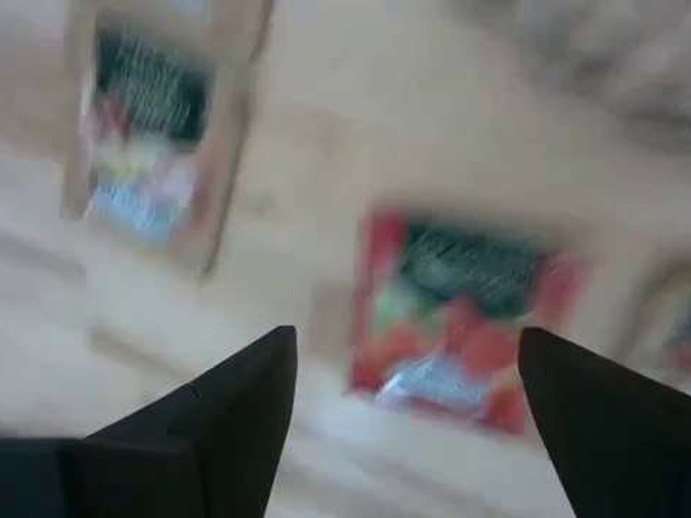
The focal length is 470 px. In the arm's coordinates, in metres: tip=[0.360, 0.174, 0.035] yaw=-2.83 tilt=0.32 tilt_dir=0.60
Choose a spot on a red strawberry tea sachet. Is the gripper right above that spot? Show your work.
Red strawberry tea sachet: pixel (459, 285)
Going straight down, the gripper lands at: (439, 265)
Offset right in the picture ≈ 0.007 m
Offset up in the picture ≈ -0.005 m
Picture right, in the arm's axes = (cos(yaw), sin(yaw)) = (cos(-2.83), sin(-2.83)) = (-0.952, -0.307)
Picture up, in the arm's axes = (-sin(yaw), cos(yaw)) = (0.307, -0.952)
Move = offset right × picture right + offset up × picture up = 0.007 × (-0.952, -0.307) + (-0.005) × (0.307, -0.952) = (-0.008, 0.003) m
Target = tip + move = (0.360, 0.174) + (-0.008, 0.003) = (0.352, 0.177) m
Distance to move = √((-0.008)² + 0.003²) = 0.009 m
Lined up (within 0.02 m)? 0.009 < 0.02, so yes
